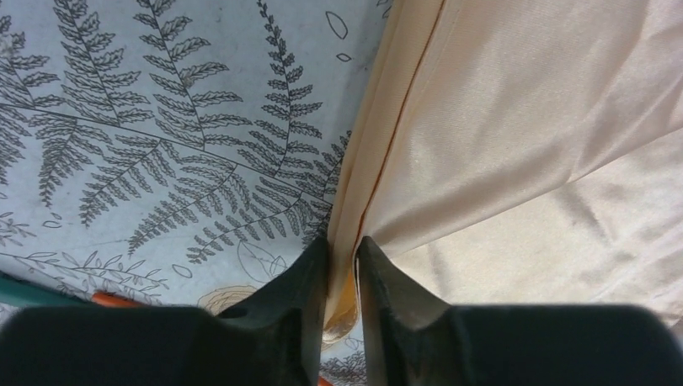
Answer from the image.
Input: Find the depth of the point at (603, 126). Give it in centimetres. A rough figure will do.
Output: approx. 14cm
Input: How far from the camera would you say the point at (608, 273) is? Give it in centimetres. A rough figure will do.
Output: approx. 19cm
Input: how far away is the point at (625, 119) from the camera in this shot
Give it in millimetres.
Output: approx. 136mm
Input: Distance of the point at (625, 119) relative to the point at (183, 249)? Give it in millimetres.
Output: approx. 176mm
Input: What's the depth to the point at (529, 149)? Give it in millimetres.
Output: approx. 137mm
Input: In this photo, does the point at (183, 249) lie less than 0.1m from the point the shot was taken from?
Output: nope
